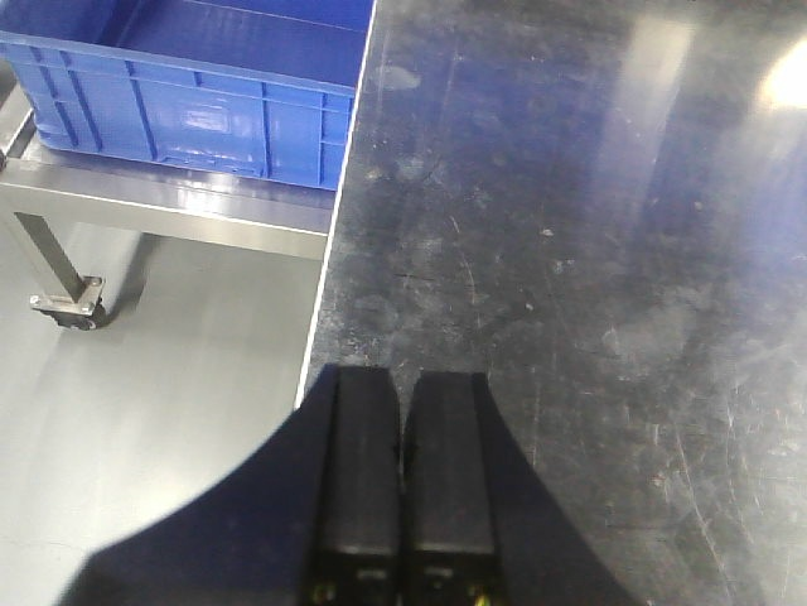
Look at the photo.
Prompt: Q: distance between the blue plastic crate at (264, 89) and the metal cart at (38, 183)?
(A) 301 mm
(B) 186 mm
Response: A

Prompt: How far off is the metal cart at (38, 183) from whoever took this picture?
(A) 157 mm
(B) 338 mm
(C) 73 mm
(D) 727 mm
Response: D

